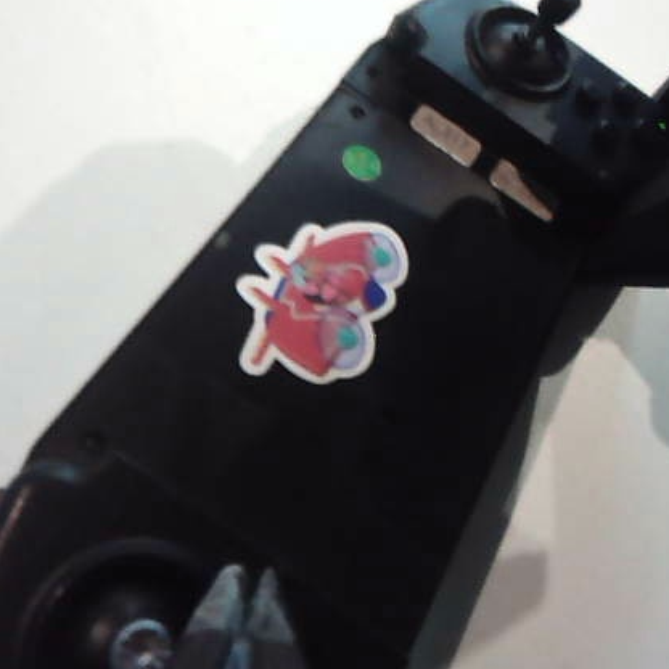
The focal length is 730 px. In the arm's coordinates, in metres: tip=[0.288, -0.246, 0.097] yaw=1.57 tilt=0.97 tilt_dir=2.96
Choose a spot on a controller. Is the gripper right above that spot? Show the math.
Controller: pixel (299, 420)
Spot straight below the gripper: (186, 625)
Error right in the image ≈ 0.017 m
Error up in the image ≈ 0.039 m
Image right, in the arm's axes = (cos(yaw), sin(yaw)) = (cos(1.57), sin(1.57)) = (0.001, 1.000)
Image up, in the arm's axes = (-sin(yaw), cos(yaw)) = (-1.000, 0.001)
Move = error right × image right + error up × image up = 0.017 × (0.001, 1.000) + 0.039 × (-1.000, 0.001) = (-0.039, 0.017) m
Goal = tip + move = (0.288, -0.246) + (-0.039, 0.017) = (0.249, -0.229) m
Length of the move = √((-0.039)² + 0.017²) = 0.043 m
Lined up (within 0.02 m)? 0.043 ≥ 0.02, so no
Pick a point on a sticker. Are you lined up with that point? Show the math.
Sticker: pixel (328, 285)
Spot straight below the gripper: (186, 625)
Error right in the image ≈ 0.023 m
Error up in the image ≈ 0.073 m
Image right, in the arm's axes = (cos(yaw), sin(yaw)) = (cos(1.57), sin(1.57)) = (0.001, 1.000)
Image up, in the arm's axes = (-sin(yaw), cos(yaw)) = (-1.000, 0.001)
Move = error right × image right + error up × image up = 0.023 × (0.001, 1.000) + 0.073 × (-1.000, 0.001) = (-0.073, 0.023) m
Goal = tip + move = (0.288, -0.246) + (-0.073, 0.023) = (0.215, -0.223) m
Length of the move = √((-0.073)² + 0.023²) = 0.077 m
Lined up (within 0.02 m)? 0.077 ≥ 0.02, so no
